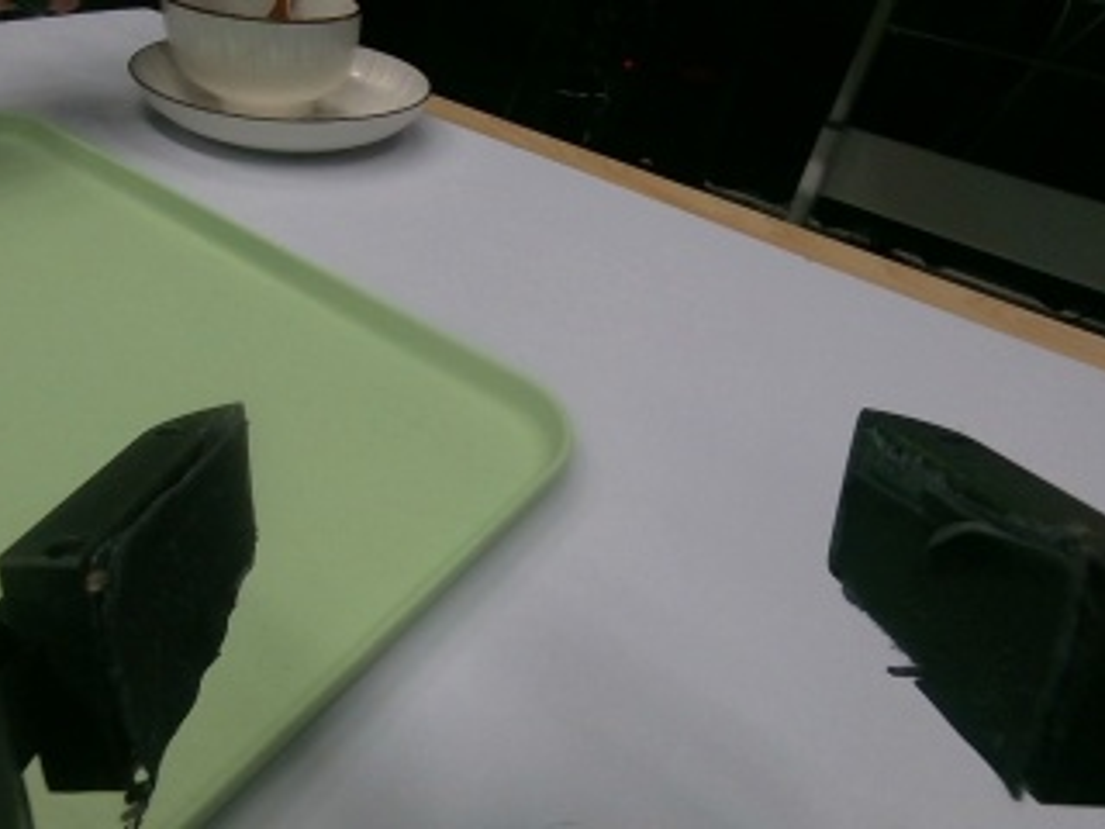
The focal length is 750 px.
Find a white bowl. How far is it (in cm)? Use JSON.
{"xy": [267, 63], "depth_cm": 40.9}
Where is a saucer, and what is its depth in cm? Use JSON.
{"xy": [326, 129], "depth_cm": 41.0}
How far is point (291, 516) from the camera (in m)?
0.22
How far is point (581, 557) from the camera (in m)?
0.23
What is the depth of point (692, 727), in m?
0.19
